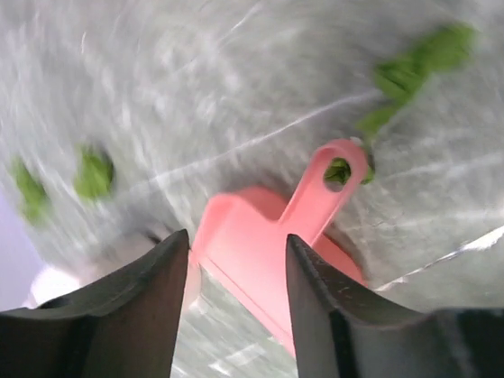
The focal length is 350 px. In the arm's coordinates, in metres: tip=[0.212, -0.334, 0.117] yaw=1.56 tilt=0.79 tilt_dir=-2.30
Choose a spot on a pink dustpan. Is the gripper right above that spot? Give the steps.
Pink dustpan: pixel (247, 224)
Spot straight below the gripper: (319, 193)
Error right in the picture: about -0.056 m
Error up in the picture: about -0.039 m
Picture right, in the arm's axes = (cos(yaw), sin(yaw)) = (cos(1.56), sin(1.56)) = (0.011, 1.000)
Picture up, in the arm's axes = (-sin(yaw), cos(yaw)) = (-1.000, 0.011)
Move = error right * picture right + error up * picture up = -0.056 * (0.011, 1.000) + (-0.039) * (-1.000, 0.011) = (0.038, -0.056) m
New position = tip + move = (0.212, -0.334) + (0.038, -0.056) = (0.250, -0.390) m
Length of the move = sqrt(0.038^2 + (-0.056)^2) = 0.068 m
Lined up (within 0.02 m)? 0.068 >= 0.02, so no
